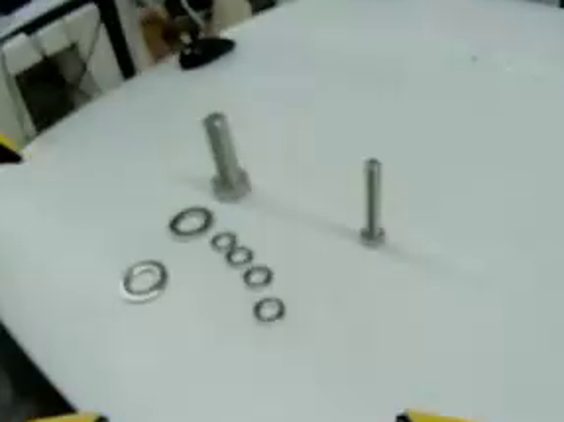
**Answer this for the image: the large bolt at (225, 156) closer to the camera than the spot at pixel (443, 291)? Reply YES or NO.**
NO

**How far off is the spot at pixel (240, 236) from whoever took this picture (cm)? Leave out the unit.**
29.6

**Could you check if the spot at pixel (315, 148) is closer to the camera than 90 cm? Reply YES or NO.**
YES

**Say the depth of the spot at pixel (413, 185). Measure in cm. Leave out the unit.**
31.6

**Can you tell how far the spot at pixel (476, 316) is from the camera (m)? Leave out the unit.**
0.215

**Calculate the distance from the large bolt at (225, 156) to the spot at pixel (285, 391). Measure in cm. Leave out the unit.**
18.1

